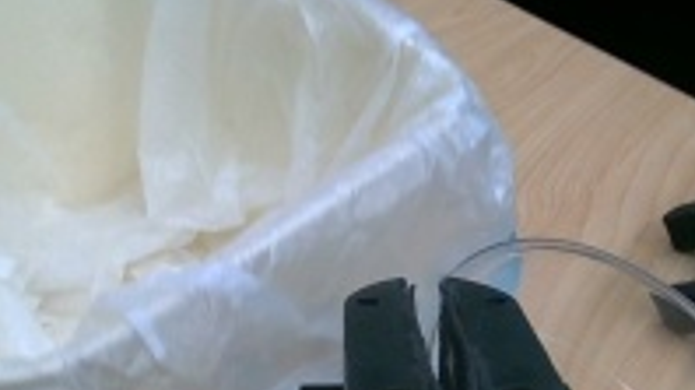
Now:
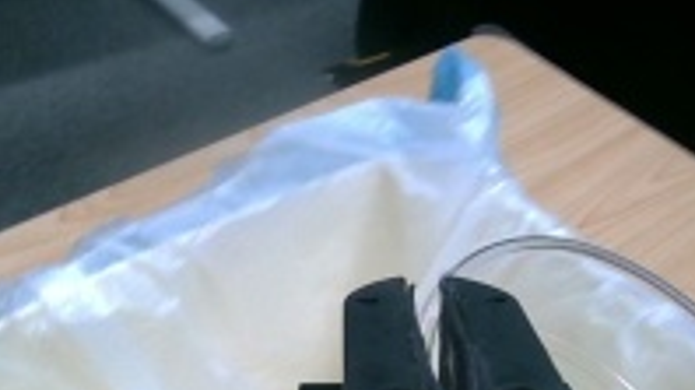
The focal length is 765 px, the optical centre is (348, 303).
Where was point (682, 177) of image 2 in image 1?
[481, 11]
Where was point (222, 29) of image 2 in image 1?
out of view
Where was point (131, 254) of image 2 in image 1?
out of view
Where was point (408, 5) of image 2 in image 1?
out of view
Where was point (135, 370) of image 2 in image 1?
out of view
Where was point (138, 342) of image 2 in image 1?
out of view
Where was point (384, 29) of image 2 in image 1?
out of view
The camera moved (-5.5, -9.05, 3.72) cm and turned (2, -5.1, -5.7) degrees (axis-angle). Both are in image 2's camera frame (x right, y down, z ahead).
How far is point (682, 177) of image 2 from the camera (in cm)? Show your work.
Same point in image 1: (481, 11)
Lens distortion: small
Corrected for the turn = (481, 11) rotated by (-2, 5.1, 5.7) degrees = (578, 53)
Disparity in y = 53 − 177 = -124 px
Pixels from centre = 53 − 303 = -250 px
Depth = (focal length × move down − pixels from centre × move ahead) / disparity = (765 × (-9.05) − (-250) × 3.72) / (-124) = (-6923.25 − (-930)) / (-124) = -5993.25 / (-124) = 48.3 cm
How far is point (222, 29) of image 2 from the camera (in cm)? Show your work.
Same point in image 1: out of view, so can't triangulate
Estimated depth ≈ 165.3 cm
